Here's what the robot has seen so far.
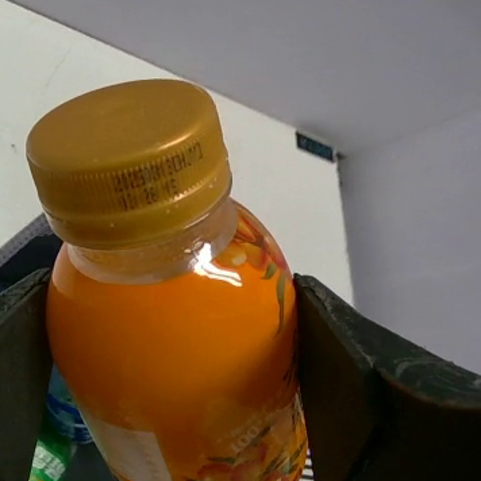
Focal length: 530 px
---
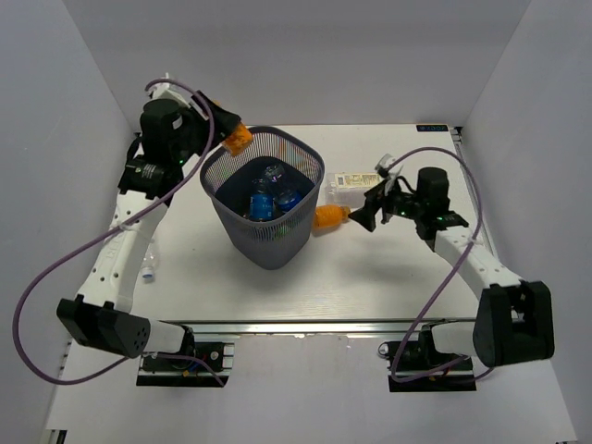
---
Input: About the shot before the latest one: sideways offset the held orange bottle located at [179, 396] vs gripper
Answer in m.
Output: 0.002 meters right
